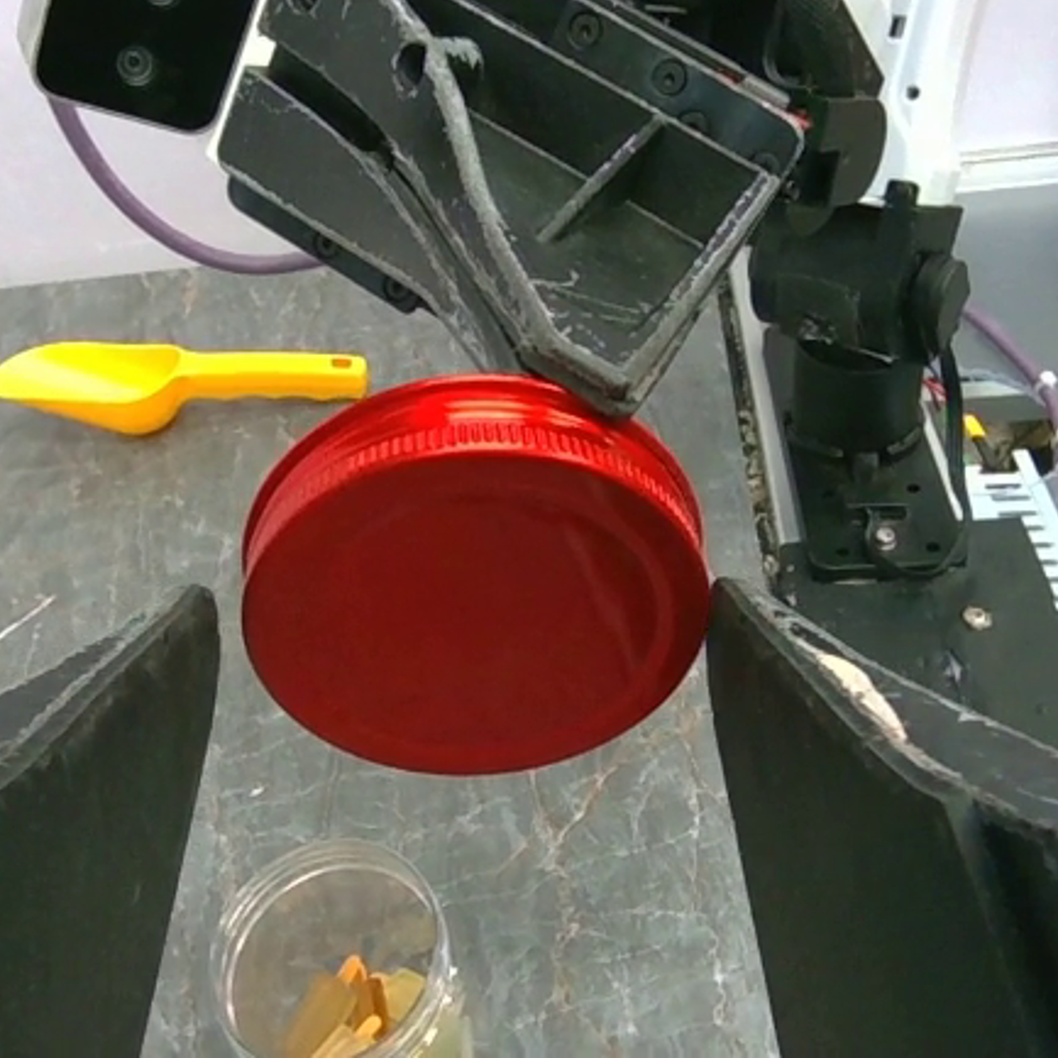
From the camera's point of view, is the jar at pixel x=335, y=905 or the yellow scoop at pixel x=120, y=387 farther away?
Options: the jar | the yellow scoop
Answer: the yellow scoop
